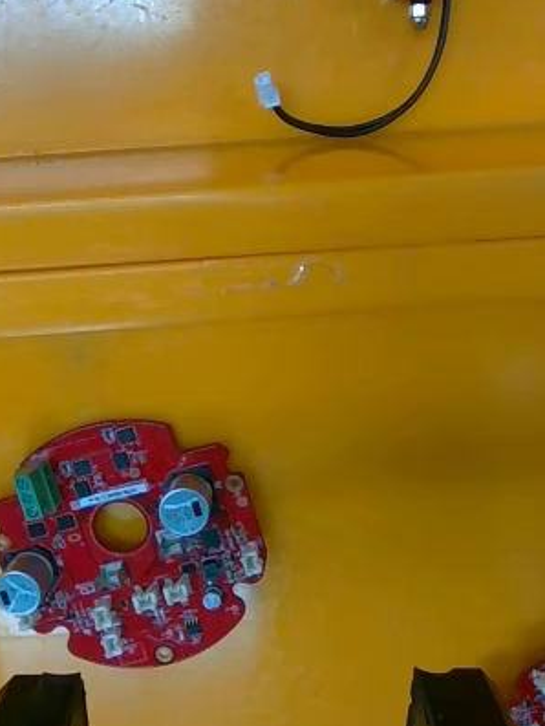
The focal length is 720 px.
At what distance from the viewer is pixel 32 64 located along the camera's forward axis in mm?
202

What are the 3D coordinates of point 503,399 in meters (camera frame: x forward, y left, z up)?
(0.243, -0.077, -0.012)

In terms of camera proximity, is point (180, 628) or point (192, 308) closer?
point (192, 308)

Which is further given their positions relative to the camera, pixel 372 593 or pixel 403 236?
pixel 372 593

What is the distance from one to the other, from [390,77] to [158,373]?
11.5 centimetres

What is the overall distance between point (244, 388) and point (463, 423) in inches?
2.96

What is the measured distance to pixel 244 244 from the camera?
0.514 feet

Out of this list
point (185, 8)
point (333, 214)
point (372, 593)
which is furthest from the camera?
point (372, 593)

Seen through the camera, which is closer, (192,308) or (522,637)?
(192,308)

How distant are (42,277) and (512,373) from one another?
0.156 metres

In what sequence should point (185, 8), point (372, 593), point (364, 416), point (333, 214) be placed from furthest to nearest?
1. point (372, 593)
2. point (364, 416)
3. point (185, 8)
4. point (333, 214)

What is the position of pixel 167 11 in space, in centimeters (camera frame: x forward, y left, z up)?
(19.8, 2.9, 9.8)

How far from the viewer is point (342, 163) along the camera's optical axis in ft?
0.603

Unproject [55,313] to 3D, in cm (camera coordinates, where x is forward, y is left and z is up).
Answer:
(16.0, 4.9, 1.1)

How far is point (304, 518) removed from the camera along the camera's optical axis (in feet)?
0.840

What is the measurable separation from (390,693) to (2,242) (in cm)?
23.0

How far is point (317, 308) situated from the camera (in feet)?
0.532

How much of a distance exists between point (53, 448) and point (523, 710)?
201 millimetres

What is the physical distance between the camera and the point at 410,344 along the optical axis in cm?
23.5

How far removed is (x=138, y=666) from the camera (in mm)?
267

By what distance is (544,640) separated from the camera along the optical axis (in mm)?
278

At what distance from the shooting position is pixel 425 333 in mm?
234

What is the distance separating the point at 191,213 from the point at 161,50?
76 mm
